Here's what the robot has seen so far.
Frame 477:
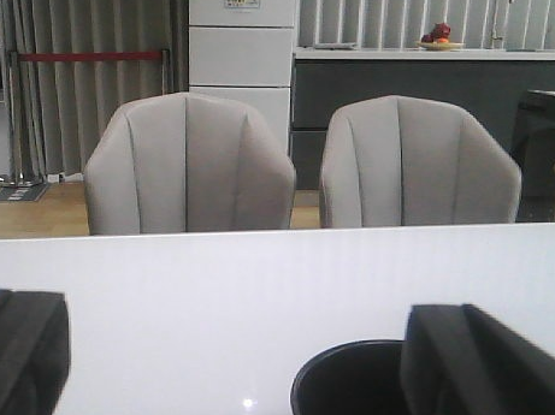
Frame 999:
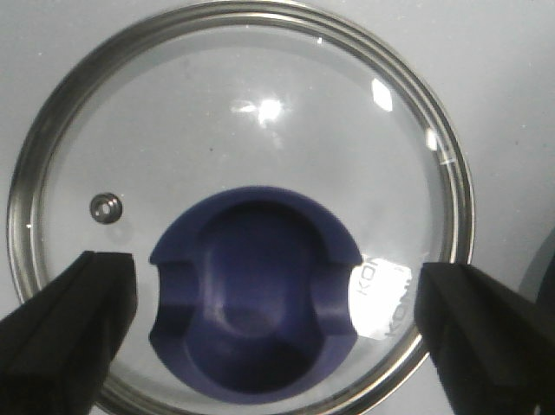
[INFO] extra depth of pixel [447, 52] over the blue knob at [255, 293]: 4.3 cm.
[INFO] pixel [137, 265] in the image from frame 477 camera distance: 82.0 cm.
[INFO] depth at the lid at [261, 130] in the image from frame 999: 16.6 cm.
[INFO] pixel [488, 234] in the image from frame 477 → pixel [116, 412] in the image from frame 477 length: 69.9 cm.
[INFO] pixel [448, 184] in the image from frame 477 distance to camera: 147.2 cm.
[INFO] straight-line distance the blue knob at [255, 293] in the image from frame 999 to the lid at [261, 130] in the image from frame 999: 6.7 cm.
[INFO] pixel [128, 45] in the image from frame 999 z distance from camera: 15.3 cm.
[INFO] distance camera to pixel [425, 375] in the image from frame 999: 19.1 cm.
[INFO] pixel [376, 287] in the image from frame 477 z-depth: 78.7 cm.
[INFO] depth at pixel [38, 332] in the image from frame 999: 7.5 cm.
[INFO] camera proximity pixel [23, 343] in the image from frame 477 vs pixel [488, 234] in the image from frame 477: Pixel [23, 343] in the image from frame 477.
